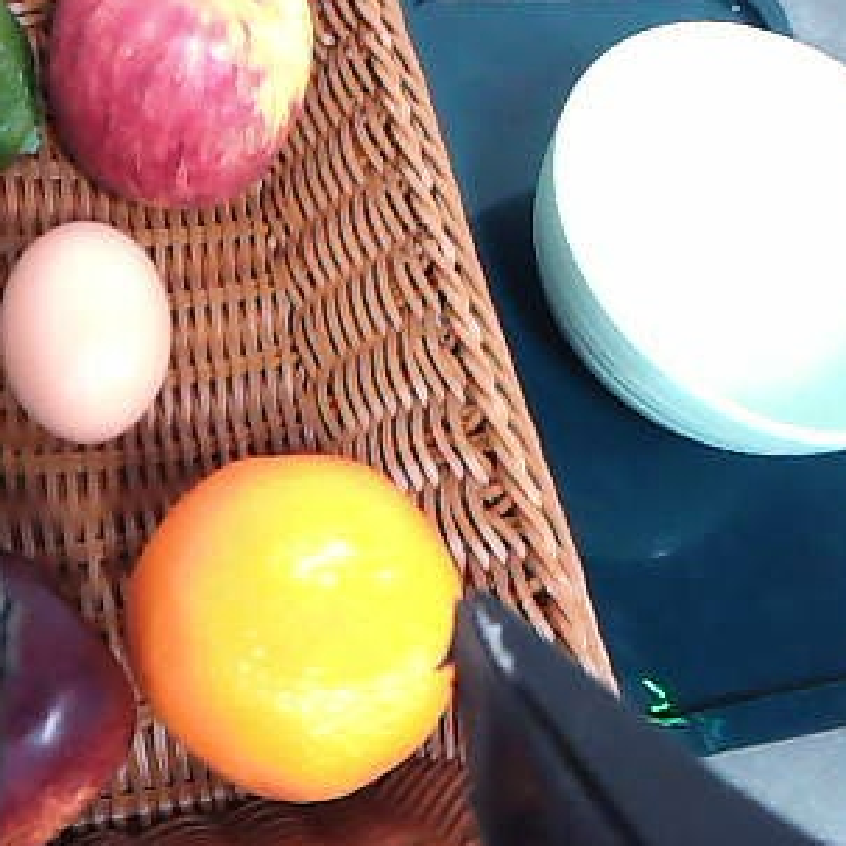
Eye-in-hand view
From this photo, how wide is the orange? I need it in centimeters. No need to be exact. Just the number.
7
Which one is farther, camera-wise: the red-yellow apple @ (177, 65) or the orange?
red-yellow apple
